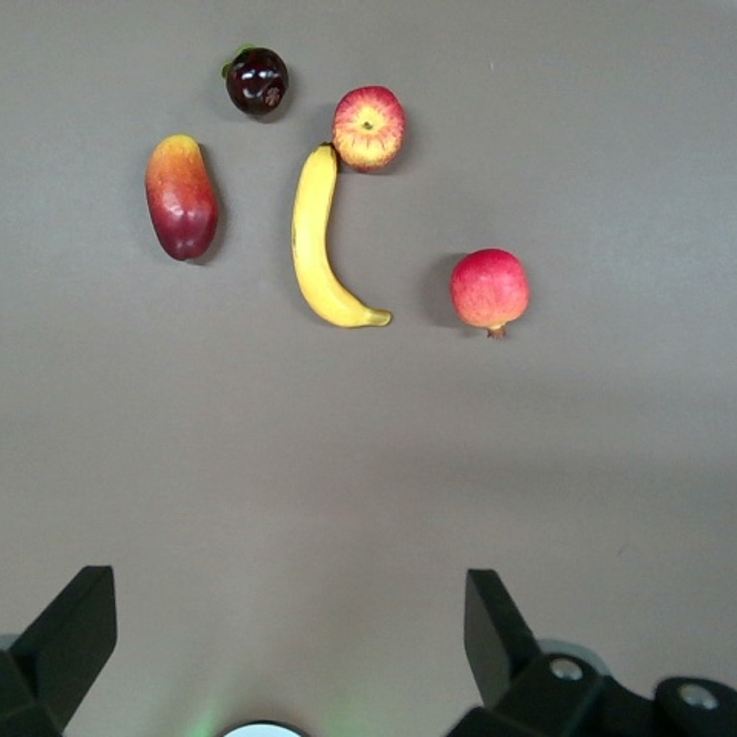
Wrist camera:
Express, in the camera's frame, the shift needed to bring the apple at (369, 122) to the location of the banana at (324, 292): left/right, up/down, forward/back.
left: 4.2 centimeters, down: 15.2 centimeters and forward: 5.1 centimeters
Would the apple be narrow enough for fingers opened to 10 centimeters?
yes
